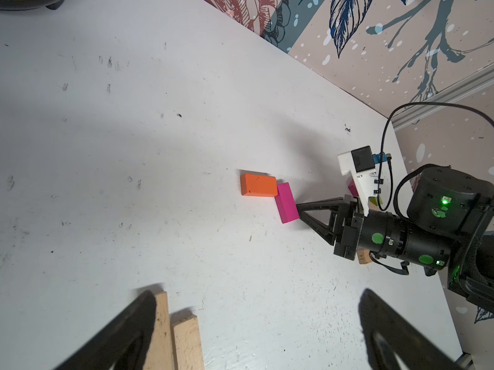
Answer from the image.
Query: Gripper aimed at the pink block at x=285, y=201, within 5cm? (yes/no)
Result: no
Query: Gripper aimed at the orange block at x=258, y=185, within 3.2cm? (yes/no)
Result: no
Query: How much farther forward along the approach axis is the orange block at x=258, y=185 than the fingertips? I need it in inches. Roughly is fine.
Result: The orange block at x=258, y=185: 9in.
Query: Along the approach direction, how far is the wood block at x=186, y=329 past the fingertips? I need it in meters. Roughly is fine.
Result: It's 0.06m.
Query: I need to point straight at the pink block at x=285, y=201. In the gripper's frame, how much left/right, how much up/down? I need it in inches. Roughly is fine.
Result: The gripper should go 2in right and 4in down.
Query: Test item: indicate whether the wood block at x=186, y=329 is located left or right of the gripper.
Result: Looks like left.
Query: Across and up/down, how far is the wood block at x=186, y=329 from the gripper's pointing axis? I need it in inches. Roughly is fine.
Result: Go 3in left and 5in down.
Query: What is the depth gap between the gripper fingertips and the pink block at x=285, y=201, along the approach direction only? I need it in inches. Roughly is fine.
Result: 9in in the pointing direction.
